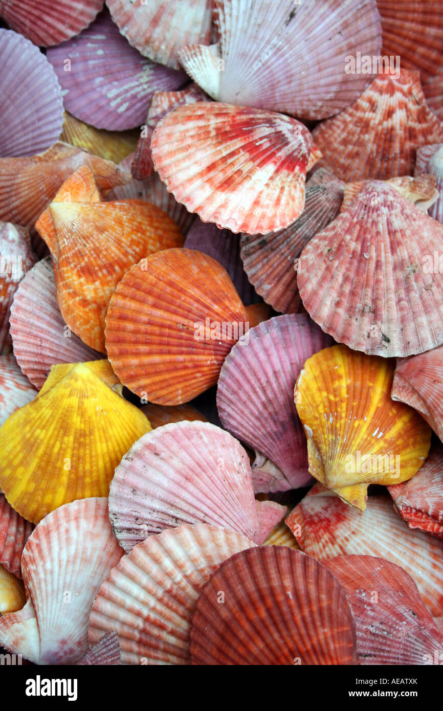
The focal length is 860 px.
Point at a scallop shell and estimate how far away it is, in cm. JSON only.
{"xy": [98, 249], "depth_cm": 29.7}
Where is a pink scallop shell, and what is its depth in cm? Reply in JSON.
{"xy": [269, 392], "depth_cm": 29.0}
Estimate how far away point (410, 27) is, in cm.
30.9
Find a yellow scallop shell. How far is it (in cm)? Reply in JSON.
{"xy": [357, 424], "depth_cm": 27.8}
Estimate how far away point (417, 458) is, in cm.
28.3
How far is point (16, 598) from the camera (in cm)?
27.5
